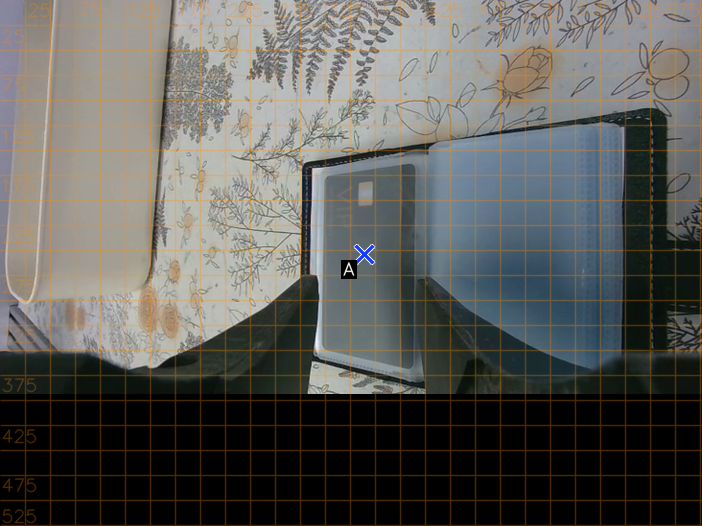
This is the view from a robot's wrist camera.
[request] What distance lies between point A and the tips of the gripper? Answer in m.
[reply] roughly 0.040 meters
